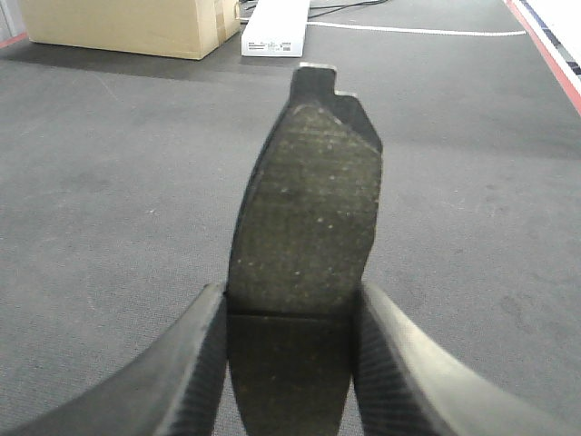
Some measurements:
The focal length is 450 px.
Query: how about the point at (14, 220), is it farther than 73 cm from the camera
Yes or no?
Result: No.
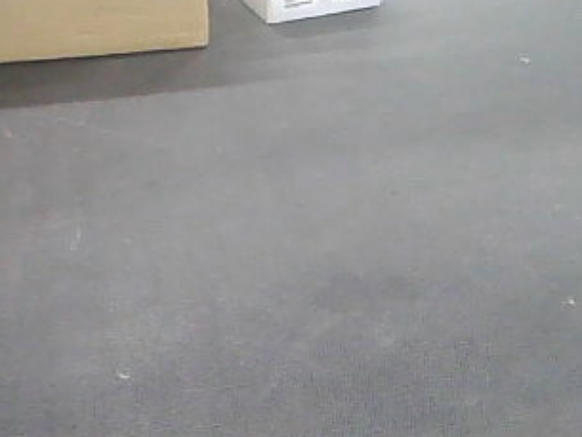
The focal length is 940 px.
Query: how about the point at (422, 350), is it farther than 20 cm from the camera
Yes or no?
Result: Yes.
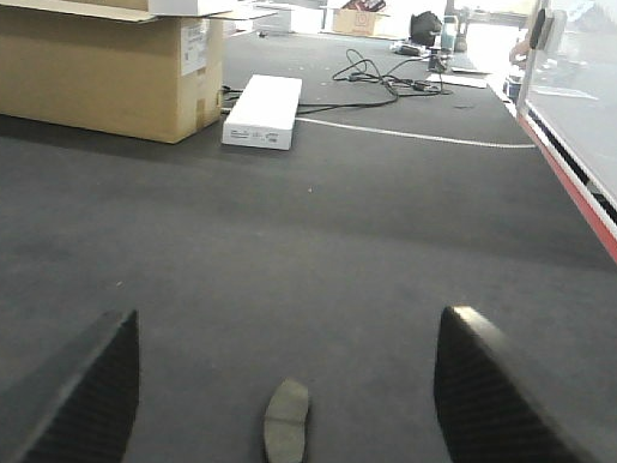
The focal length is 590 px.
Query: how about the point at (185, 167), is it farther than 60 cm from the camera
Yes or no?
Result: Yes.
